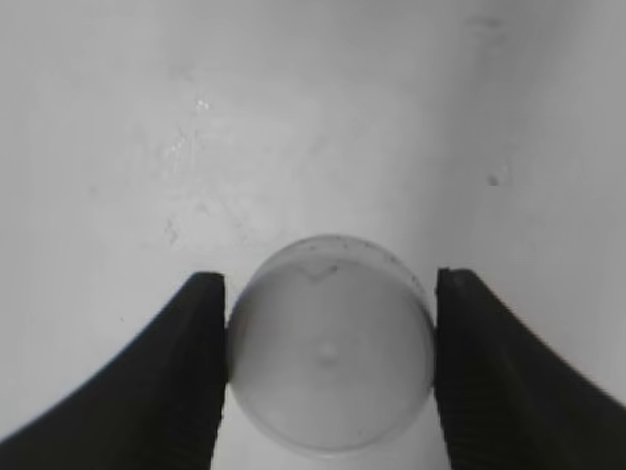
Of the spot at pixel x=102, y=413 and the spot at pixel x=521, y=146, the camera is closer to the spot at pixel x=102, y=413.
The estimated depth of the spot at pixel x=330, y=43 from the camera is 24.1 centimeters.
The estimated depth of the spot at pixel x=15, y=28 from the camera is 24.1 centimeters.
